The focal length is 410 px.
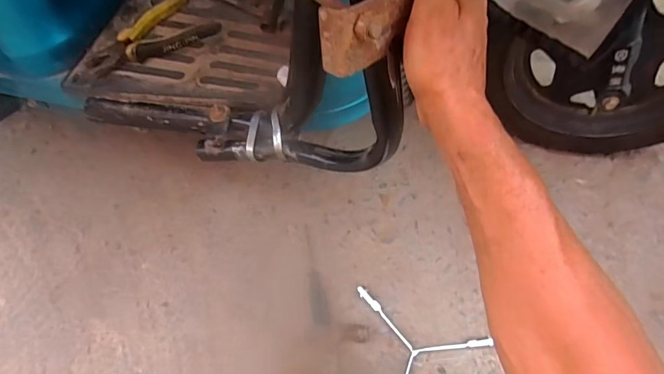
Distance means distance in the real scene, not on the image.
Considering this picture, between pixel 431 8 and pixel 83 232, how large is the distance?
79.0 centimetres

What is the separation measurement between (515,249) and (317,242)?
1.687 feet

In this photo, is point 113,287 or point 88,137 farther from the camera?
point 88,137

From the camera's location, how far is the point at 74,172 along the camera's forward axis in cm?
87.8

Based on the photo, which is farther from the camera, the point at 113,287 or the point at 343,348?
the point at 113,287

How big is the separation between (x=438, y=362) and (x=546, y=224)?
0.454m

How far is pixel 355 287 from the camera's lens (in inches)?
27.47

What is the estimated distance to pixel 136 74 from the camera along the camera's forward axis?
60.2cm

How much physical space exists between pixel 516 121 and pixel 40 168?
0.980 meters

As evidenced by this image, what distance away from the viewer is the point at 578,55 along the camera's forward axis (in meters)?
0.343

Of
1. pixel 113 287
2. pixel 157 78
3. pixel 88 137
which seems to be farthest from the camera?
pixel 88 137

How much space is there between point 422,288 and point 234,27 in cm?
51.8

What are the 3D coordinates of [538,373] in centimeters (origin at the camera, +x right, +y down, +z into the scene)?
(13.4, 12.1, 25.3)

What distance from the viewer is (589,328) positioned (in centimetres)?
23.2

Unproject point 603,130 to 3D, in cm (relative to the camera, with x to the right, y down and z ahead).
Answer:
(52.8, -10.8, 78.3)

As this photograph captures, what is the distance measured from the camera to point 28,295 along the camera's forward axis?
75.1 centimetres

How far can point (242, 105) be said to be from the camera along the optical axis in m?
0.556

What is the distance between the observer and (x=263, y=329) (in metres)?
0.683

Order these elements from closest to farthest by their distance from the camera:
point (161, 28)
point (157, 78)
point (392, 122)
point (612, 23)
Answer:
point (612, 23), point (392, 122), point (157, 78), point (161, 28)

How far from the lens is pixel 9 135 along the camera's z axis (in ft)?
3.099

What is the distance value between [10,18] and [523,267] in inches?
26.68

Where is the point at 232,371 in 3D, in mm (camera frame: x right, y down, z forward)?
(-159, 300, 652)

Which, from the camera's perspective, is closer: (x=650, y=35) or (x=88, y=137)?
(x=650, y=35)
